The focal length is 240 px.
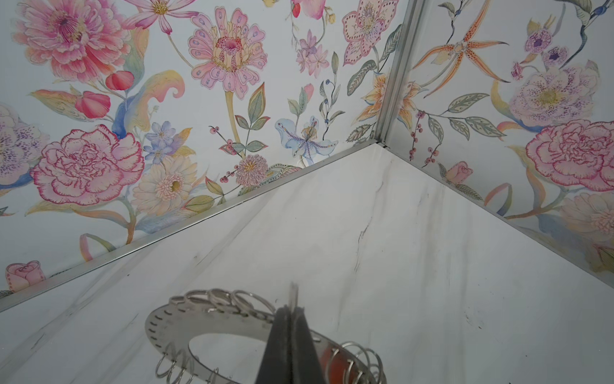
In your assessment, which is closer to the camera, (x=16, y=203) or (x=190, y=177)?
(x=16, y=203)

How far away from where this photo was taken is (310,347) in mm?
74

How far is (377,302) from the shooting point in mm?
424

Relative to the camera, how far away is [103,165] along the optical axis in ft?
1.30

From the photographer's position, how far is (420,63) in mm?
679

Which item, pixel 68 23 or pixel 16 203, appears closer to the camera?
pixel 68 23

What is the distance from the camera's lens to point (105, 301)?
1.266 ft

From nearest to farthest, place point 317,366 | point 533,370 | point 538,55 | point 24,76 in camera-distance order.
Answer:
1. point 317,366
2. point 24,76
3. point 533,370
4. point 538,55

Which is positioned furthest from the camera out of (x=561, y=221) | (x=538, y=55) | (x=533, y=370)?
(x=561, y=221)

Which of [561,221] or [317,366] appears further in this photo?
[561,221]

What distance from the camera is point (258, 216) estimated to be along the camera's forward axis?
0.54 metres

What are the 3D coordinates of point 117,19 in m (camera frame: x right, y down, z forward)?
(-0.268, -0.227, 0.316)

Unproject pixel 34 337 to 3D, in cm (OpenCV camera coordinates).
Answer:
(-41.2, 20.5, 34.2)

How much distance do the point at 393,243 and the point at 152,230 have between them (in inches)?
20.35

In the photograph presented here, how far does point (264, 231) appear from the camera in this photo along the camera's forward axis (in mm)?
516

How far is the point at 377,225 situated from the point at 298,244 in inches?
7.11

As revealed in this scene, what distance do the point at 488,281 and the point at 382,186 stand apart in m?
0.28

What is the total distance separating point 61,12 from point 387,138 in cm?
81.7

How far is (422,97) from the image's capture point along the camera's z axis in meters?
0.71

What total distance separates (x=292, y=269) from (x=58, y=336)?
371 mm

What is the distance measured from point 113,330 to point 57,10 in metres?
0.42

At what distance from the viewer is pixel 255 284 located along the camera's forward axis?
429 millimetres

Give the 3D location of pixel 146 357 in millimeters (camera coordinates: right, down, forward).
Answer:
(-231, 223, 339)
